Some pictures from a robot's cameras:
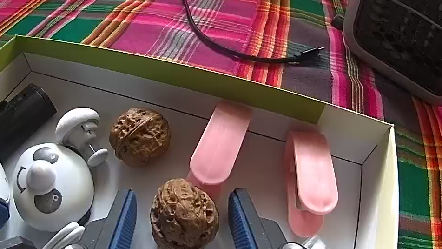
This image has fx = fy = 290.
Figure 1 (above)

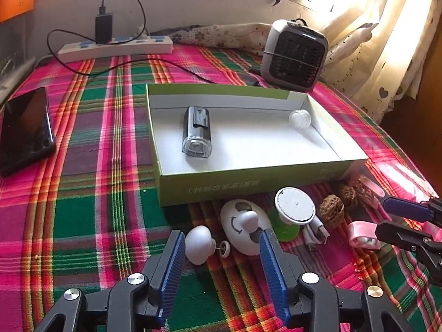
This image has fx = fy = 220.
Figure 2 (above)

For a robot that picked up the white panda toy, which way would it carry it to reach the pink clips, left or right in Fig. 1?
right
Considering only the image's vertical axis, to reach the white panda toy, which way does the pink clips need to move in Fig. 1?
down
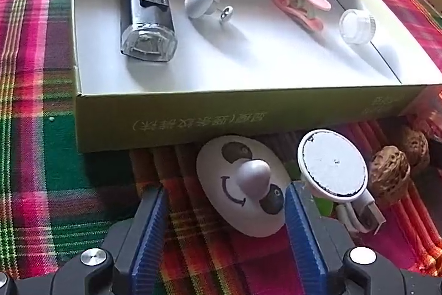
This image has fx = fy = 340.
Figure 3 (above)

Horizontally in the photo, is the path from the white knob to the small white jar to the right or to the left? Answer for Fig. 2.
right
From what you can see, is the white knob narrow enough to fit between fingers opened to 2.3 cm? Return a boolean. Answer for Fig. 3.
true
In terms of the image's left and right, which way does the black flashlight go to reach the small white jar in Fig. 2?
right
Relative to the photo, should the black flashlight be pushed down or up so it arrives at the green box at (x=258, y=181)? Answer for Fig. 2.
down
